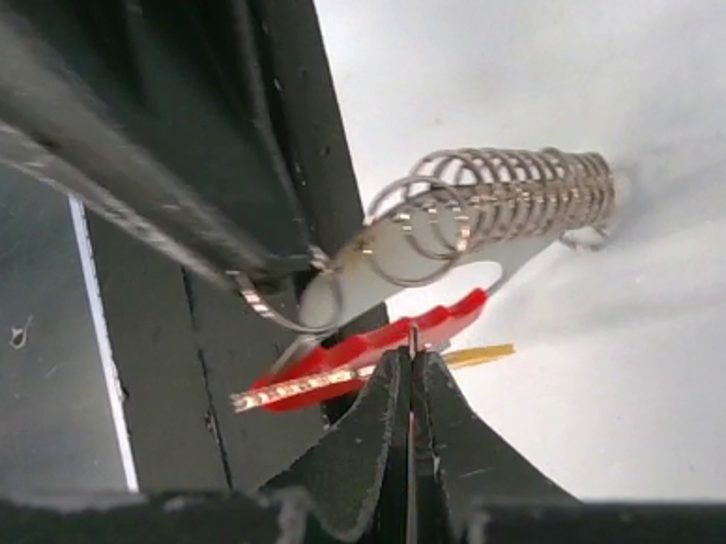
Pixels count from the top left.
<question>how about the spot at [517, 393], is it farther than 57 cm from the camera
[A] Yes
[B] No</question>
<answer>B</answer>
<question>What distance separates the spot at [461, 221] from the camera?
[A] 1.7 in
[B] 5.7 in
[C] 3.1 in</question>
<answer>B</answer>
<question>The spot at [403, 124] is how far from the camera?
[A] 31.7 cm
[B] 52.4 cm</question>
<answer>A</answer>
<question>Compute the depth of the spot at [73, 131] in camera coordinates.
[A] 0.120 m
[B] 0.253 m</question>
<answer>A</answer>
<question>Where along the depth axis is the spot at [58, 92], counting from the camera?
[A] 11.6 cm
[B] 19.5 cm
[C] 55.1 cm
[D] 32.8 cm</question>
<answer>A</answer>
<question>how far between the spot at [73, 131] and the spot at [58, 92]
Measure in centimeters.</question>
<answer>0.7 cm</answer>
